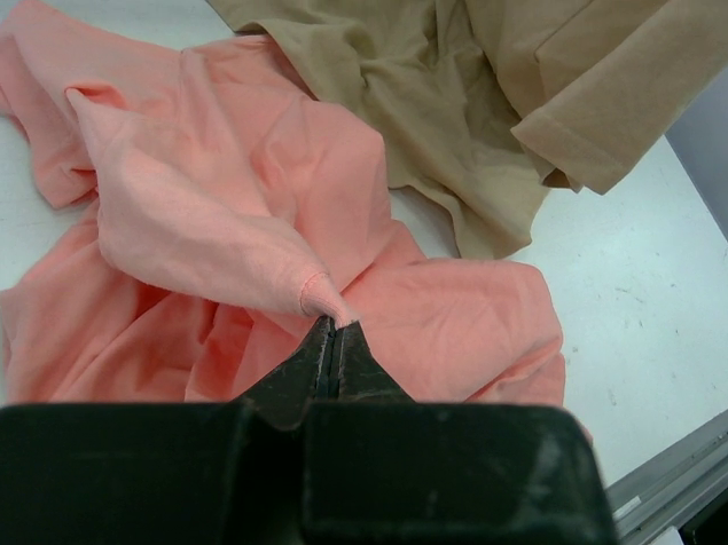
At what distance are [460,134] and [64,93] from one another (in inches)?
11.76

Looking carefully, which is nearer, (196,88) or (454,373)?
(454,373)

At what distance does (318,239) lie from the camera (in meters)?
0.280

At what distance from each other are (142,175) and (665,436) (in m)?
0.459

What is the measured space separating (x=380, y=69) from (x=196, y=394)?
29.8 centimetres

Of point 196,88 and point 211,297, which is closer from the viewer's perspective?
point 211,297

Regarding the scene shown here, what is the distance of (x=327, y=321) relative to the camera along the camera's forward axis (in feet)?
0.456

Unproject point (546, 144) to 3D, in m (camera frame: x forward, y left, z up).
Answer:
(0.279, -0.112, 0.079)

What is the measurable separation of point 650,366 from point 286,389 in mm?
447

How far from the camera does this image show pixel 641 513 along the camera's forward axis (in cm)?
35.4

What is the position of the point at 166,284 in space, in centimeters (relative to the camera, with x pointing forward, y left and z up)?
(18.9, 8.4, -0.5)

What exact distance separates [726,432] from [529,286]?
0.316 meters

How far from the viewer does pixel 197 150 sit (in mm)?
252

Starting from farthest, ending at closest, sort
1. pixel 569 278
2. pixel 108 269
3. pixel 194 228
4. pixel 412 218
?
pixel 569 278 → pixel 412 218 → pixel 108 269 → pixel 194 228

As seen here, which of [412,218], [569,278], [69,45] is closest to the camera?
[69,45]

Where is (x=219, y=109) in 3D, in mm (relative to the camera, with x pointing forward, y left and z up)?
(274, 88, 100)

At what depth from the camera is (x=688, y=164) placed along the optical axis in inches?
25.23

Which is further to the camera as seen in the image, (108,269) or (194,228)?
(108,269)

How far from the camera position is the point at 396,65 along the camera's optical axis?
0.389 metres

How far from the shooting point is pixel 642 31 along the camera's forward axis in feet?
0.772

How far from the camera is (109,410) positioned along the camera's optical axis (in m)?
0.035

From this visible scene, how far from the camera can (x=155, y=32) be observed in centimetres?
34.2

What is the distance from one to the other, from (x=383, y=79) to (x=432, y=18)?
0.133m
